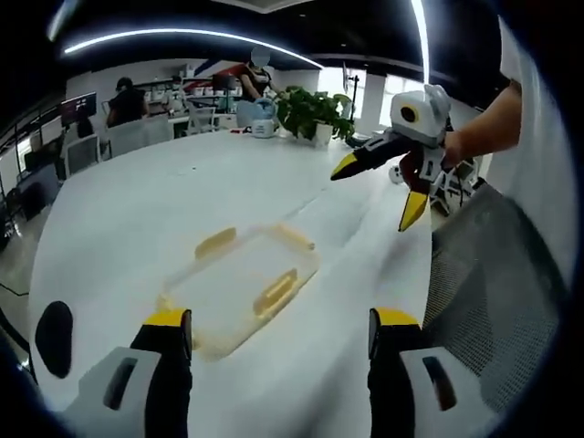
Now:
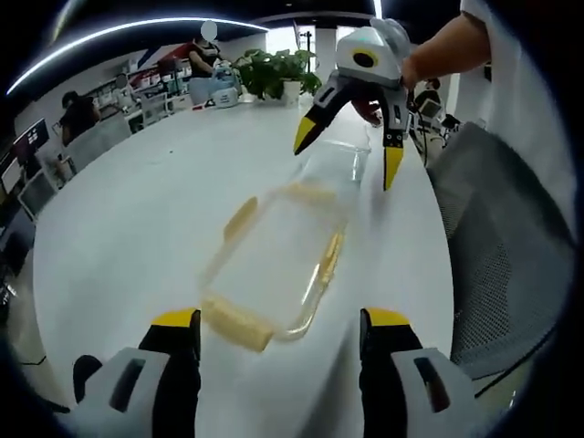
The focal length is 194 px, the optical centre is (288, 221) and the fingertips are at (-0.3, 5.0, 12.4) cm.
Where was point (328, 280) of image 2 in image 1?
[268, 317]
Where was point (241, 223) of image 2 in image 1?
[214, 247]
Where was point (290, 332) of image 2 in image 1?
[216, 349]
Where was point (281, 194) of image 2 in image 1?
[264, 231]
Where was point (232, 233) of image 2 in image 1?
[203, 253]
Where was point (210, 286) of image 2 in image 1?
[172, 289]
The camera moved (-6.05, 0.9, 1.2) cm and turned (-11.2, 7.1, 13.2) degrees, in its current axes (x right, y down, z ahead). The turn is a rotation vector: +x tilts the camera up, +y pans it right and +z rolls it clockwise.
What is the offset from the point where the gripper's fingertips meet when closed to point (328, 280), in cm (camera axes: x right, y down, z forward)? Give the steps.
Match in image 1: (268, 317)
Lens distortion: small
Corrected for the turn = (268, 317) rotated by (11.2, -7.1, -13.2) degrees = (263, 279)
Shift in x = 263 - 328 = -65 px
Pixels from centre = 263 - 288 = -25 px
Depth = (focal length * move right - pixels from centre * move ahead) / shift = (194 * (-6.05) - (-25) * 1.2) / (-65) = (-1173.7 - (-30)) / (-65) = -1143.7 / (-65) = 17.6 cm
Right of the camera ~ 3.8 cm
Down from the camera ~ 5.6 cm
From the fingertips = (right, down, depth) - fingertips = (3.8, 5.6, 17.6) - (-0.3, 5.0, 12.4) = (4.1, 0.6, 5.2) cm
Would closing now pinch that exact spot? no
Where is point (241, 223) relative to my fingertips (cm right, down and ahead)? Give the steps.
Match in image 1: (214, 247)
Lens distortion: small
Corrected for the turn = (214, 247) rotated by (11.2, -7.1, -13.2) degrees = (191, 229)
Shift in x = 191 - 241 = -50 px
Pixels from centre = 191 - 288 = -97 px
Depth = (focal length * move right - pixels from centre * move ahead) / shift = (194 * (-6.05) - (-97) * 1.2) / (-50) = (-1173.7 - (-116.4)) / (-50) = -1057.3 / (-50) = 21.1 cm
Right of the camera = (x - centre x) * depth / focal length = (241 - 288) * 21.1 / 194 = -5.1 cm
Down from the camera = (y - centre y) * depth / focal length = (223 - 221) * 21.1 / 194 = 0.2 cm
From the fingertips = (right, down, depth) - fingertips = (-5.1, 0.2, 21.1) - (-0.3, 5.0, 12.4) = (-4.8, -4.8, 8.7) cm
Would closing now pinch that exact spot? no
